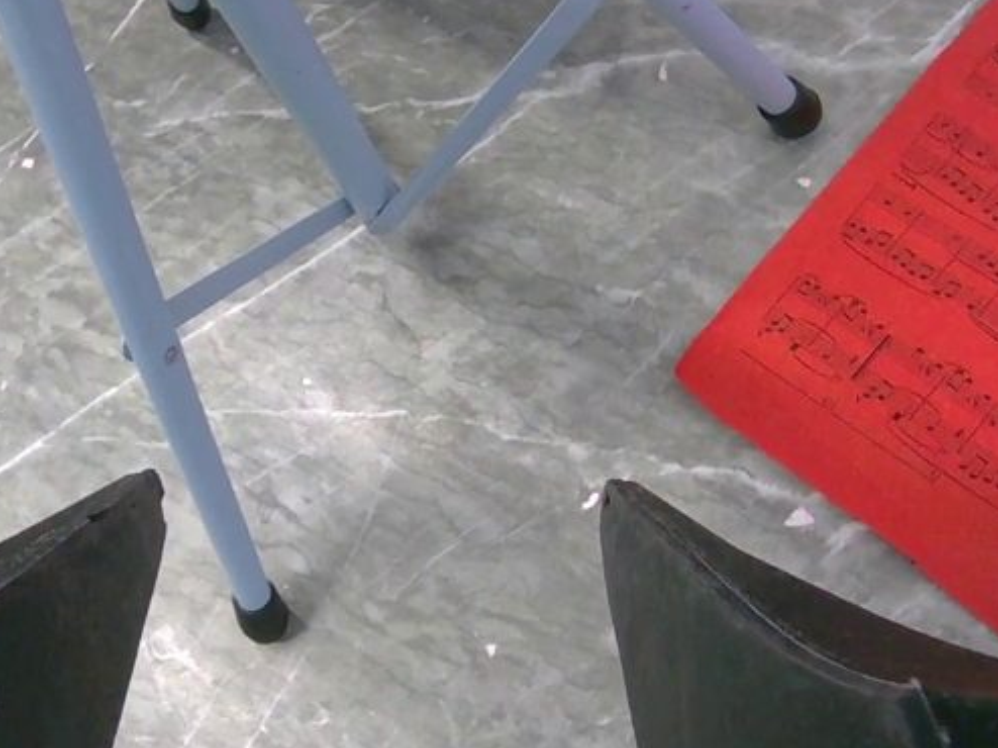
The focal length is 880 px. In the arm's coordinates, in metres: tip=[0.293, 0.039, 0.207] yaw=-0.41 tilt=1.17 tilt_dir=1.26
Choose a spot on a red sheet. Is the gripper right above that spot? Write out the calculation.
Red sheet: at (974, 352)
Where the gripper would land: (524, 581)
Error right in the image ≈ 0.168 m
Error up in the image ≈ 0.078 m
Image right, in the arm's axes = (cos(yaw), sin(yaw)) = (cos(-0.41), sin(-0.41)) = (0.917, -0.399)
Image up, in the arm's axes = (-sin(yaw), cos(yaw)) = (0.399, 0.917)
Move = error right × image right + error up × image up = 0.168 × (0.917, -0.399) + 0.078 × (0.399, 0.917) = (0.185, 0.004) m
New position = tip + move = (0.293, 0.039) + (0.185, 0.004) = (0.478, 0.043) m
Distance to move = √(0.185² + 0.004²) = 0.185 m
Lined up (within 0.02 m)? 0.185 ≥ 0.02, so no
